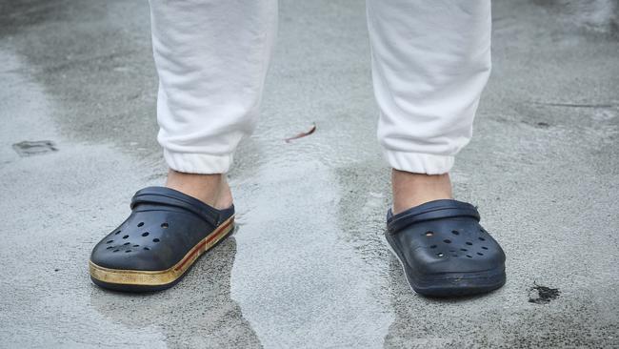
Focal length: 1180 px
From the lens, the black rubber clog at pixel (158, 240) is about 1.65 meters away.
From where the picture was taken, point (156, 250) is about 1.63 meters away.
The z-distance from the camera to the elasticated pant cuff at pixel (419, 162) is 1.65 meters.
